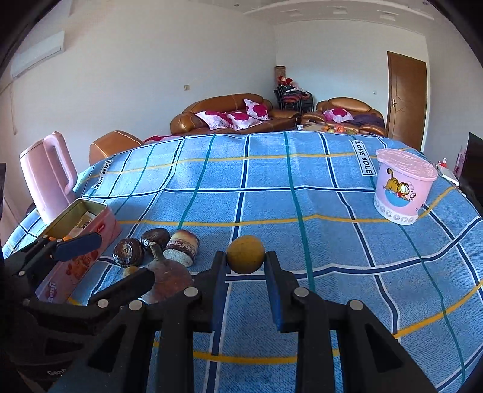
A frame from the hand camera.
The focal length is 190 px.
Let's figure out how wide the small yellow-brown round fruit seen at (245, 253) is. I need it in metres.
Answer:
0.024 m
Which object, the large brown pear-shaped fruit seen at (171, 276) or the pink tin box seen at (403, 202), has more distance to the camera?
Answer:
The pink tin box
